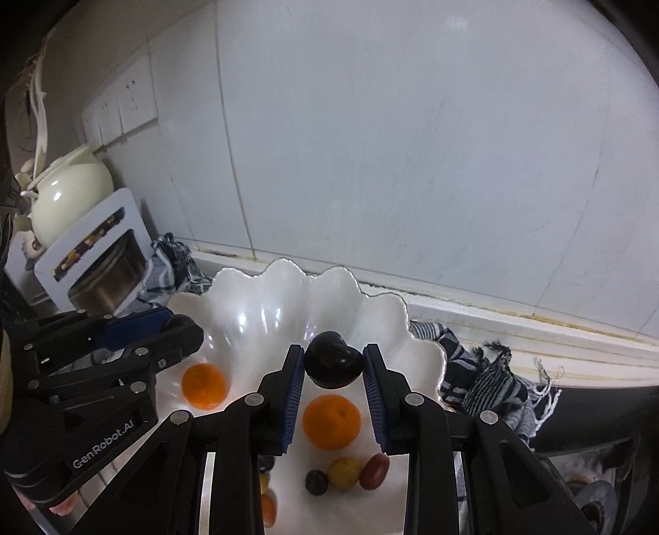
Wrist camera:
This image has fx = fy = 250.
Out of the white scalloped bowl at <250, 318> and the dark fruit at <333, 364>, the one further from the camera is the white scalloped bowl.
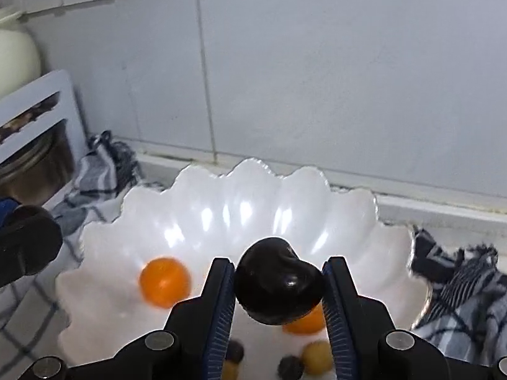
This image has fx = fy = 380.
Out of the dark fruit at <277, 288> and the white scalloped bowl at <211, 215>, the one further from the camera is the white scalloped bowl.
